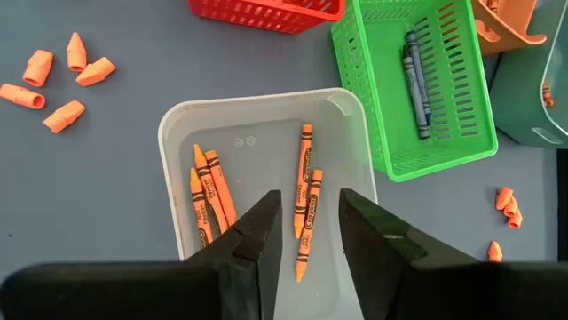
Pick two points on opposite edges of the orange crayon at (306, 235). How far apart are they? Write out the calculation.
Physical size ≈ 9.2 cm
Opposite edges: (298, 282), (318, 170)
Size in pixels = √((318 − 298)² + (282 − 170)²) = 114 px
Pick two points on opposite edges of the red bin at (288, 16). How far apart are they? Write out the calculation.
Physical size ≈ 10.4 cm
Opposite edges: (203, 17), (341, 17)
Size in pixels = 341 − 203 = 138 px
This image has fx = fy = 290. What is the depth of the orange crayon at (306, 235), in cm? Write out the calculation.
Depth = focal length × physical size / size in pixels = 290 × 9.2 / 114 = 23.4 cm
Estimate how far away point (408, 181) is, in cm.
27.6
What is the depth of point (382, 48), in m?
0.270
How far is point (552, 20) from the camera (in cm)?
27.0
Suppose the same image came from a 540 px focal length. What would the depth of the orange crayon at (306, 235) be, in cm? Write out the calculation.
Depth = focal length × physical size / size in pixels = 540 × 9.2 / 114 = 43.6 cm
